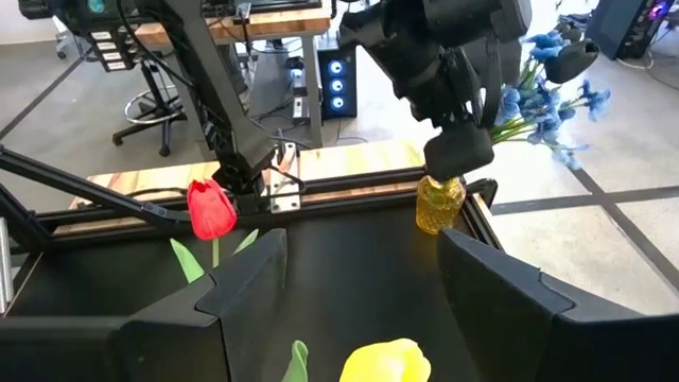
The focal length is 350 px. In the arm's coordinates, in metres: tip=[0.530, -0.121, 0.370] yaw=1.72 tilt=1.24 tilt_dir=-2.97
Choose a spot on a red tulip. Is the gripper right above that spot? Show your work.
Red tulip: pixel (210, 208)
Going straight down, the gripper lands at: (367, 358)
Offset right in the image ≈ -0.108 m
Offset up in the image ≈ 0.111 m
Image right, in the arm's axes = (cos(yaw), sin(yaw)) = (cos(1.72), sin(1.72)) = (-0.149, 0.989)
Image up, in the arm's axes = (-sin(yaw), cos(yaw)) = (-0.989, -0.149)
Move = offset right × image right + offset up × image up = -0.108 × (-0.149, 0.989) + 0.111 × (-0.989, -0.149) = (-0.094, -0.123) m
Target = tip + move = (0.530, -0.121) + (-0.094, -0.123) = (0.436, -0.244) m
Distance to move = √((-0.094)² + (-0.123)²) = 0.155 m
Lined up (within 0.02 m)? 0.155 ≥ 0.02, so no
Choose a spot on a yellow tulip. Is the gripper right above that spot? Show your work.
Yellow tulip: pixel (393, 361)
Going straight down, the gripper lands at: (367, 358)
Offset right in the image ≈ 0.011 m
Offset up in the image ≈ -0.005 m
Image right, in the arm's axes = (cos(yaw), sin(yaw)) = (cos(1.72), sin(1.72)) = (-0.149, 0.989)
Image up, in the arm's axes = (-sin(yaw), cos(yaw)) = (-0.989, -0.149)
Move = offset right × image right + offset up × image up = 0.011 × (-0.149, 0.989) + (-0.005) × (-0.989, -0.149) = (0.003, 0.012) m
Target = tip + move = (0.530, -0.121) + (0.003, 0.012) = (0.533, -0.109) m
Distance to move = √(0.003² + 0.012²) = 0.012 m
Lined up (within 0.02 m)? 0.012 < 0.02, so yes
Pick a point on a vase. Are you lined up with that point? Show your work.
Vase: pixel (439, 195)
Going straight down, the gripper lands at: (367, 358)
Offset right in the image ≈ 0.129 m
Offset up in the image ≈ 0.314 m
Image right, in the arm's axes = (cos(yaw), sin(yaw)) = (cos(1.72), sin(1.72)) = (-0.149, 0.989)
Image up, in the arm's axes = (-sin(yaw), cos(yaw)) = (-0.989, -0.149)
Move = offset right × image right + offset up × image up = 0.129 × (-0.149, 0.989) + 0.314 × (-0.989, -0.149) = (-0.330, 0.081) m
Target = tip + move = (0.530, -0.121) + (-0.330, 0.081) = (0.200, -0.040) m
Distance to move = √((-0.330)² + 0.081²) = 0.340 m
Lined up (within 0.02 m)? 0.340 ≥ 0.02, so no
